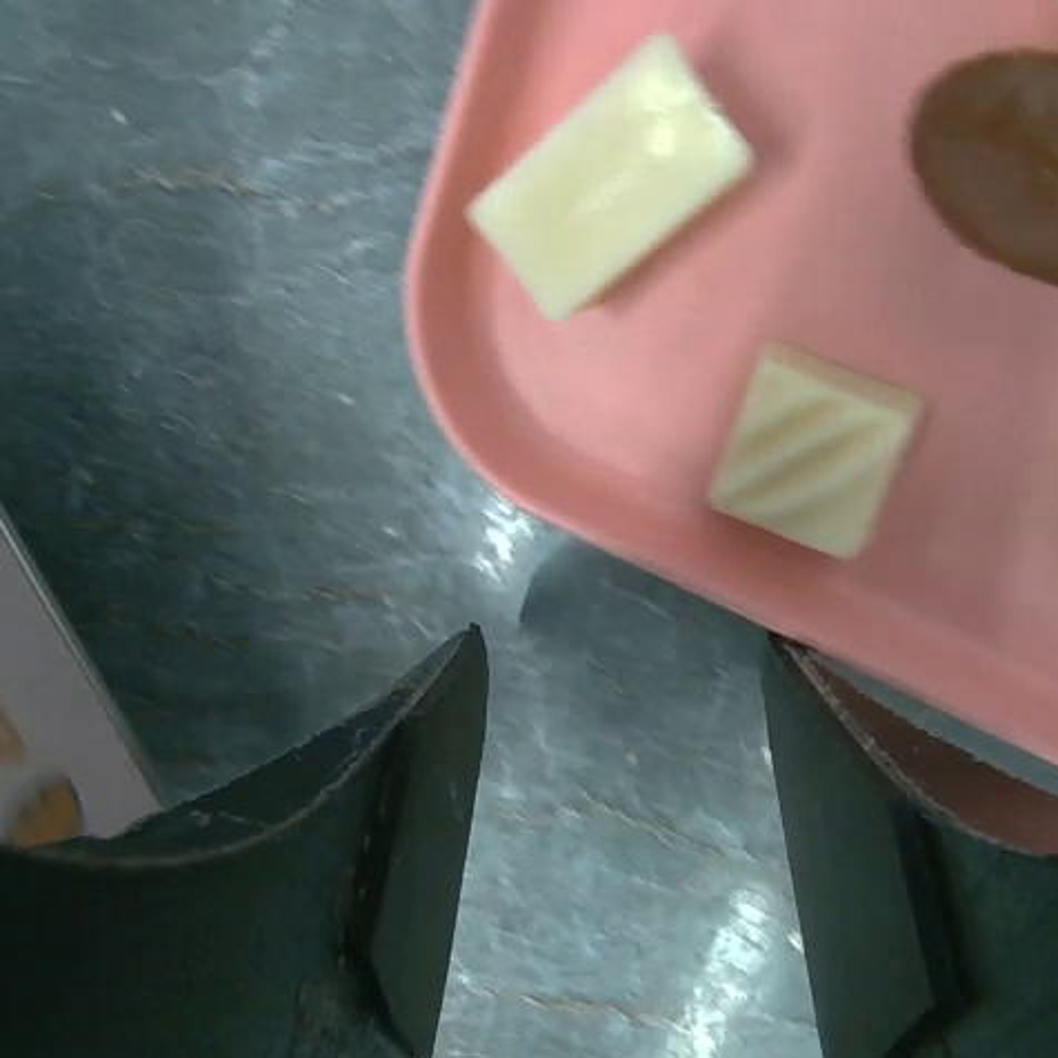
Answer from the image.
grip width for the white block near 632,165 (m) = 0.021
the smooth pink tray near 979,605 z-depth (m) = 0.136
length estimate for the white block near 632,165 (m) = 0.036
